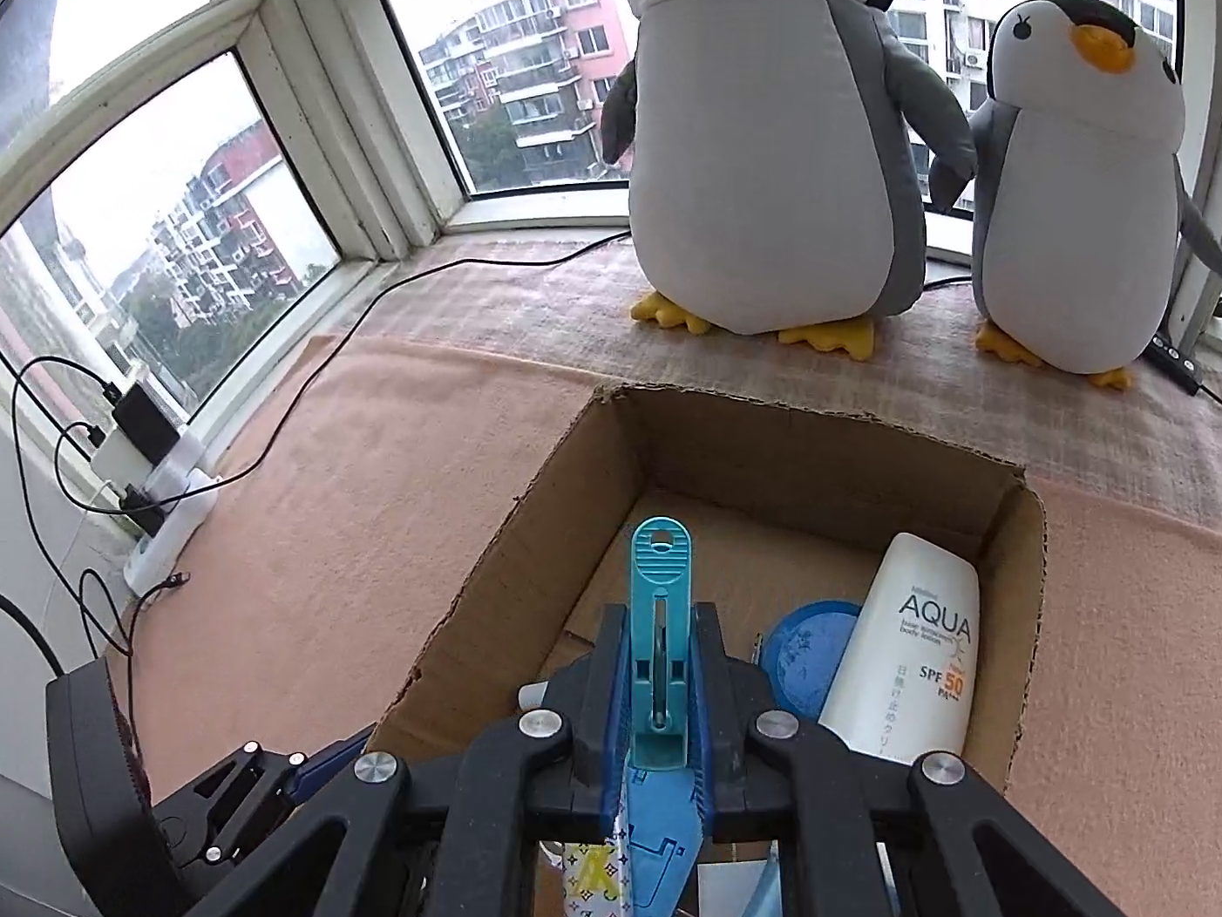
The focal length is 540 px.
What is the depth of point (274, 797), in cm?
14.5
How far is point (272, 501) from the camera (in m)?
0.322
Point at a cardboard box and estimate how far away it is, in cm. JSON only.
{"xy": [793, 502], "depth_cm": 21.1}
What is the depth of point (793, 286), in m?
0.267
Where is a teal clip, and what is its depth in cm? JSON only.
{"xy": [662, 553], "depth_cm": 11.1}
